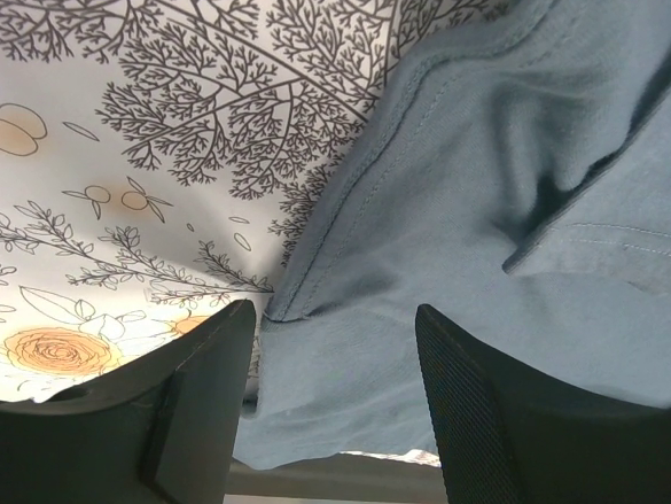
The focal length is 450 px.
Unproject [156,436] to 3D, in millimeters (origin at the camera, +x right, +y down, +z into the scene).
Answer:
(-28, 29, 71)

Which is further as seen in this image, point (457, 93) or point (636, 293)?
point (636, 293)

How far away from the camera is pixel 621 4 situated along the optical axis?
0.085 meters

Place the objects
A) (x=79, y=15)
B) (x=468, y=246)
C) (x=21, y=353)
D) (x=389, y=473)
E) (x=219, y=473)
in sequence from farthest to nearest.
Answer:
1. (x=389, y=473)
2. (x=21, y=353)
3. (x=468, y=246)
4. (x=219, y=473)
5. (x=79, y=15)

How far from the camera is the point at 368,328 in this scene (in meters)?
0.178

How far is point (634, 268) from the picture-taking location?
0.472 ft

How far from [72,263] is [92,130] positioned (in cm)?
5.2

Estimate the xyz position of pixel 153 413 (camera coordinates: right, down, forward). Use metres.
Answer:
(-0.028, 0.025, 0.070)

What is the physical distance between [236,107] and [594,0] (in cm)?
7.5

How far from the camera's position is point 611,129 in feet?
0.332

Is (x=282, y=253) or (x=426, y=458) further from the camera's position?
(x=426, y=458)

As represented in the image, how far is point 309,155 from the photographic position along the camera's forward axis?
11.6 cm

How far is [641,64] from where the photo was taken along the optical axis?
0.094 meters

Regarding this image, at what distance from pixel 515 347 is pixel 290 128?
157 mm

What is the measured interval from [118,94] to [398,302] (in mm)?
111

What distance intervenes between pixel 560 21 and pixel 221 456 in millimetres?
121

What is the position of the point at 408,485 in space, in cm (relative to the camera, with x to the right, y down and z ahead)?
(7.4, 23.5, 44.9)

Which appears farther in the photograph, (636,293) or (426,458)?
(426,458)

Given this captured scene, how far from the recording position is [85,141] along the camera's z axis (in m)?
0.105

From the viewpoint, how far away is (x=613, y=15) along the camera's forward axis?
86 mm

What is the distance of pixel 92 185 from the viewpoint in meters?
0.114

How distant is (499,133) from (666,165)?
0.149 feet

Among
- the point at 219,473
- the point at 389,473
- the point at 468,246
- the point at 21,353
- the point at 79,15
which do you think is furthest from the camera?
the point at 389,473
